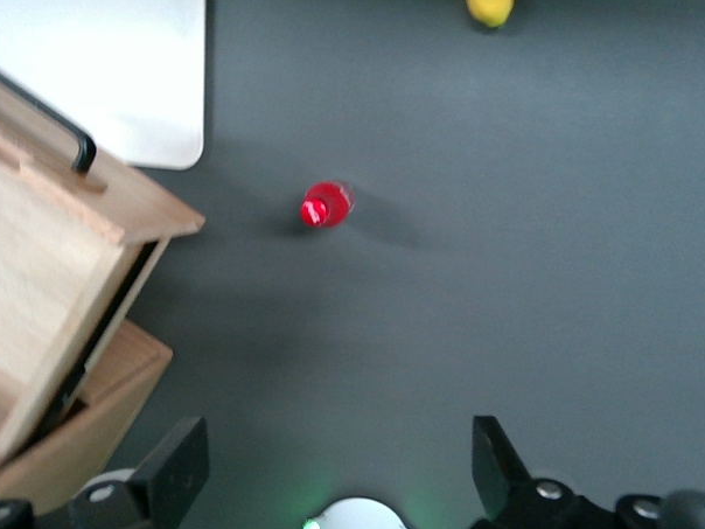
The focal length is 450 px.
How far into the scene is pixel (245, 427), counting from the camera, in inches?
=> Approx. 28.4 in
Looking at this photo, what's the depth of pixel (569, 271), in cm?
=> Approx. 62.1 cm
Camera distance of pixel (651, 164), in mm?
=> Approx. 580 mm
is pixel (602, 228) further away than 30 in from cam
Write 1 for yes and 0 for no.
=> 0
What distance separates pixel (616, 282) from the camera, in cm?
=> Approx. 61.9 cm
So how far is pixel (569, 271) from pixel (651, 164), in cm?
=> Approx. 17.4 cm
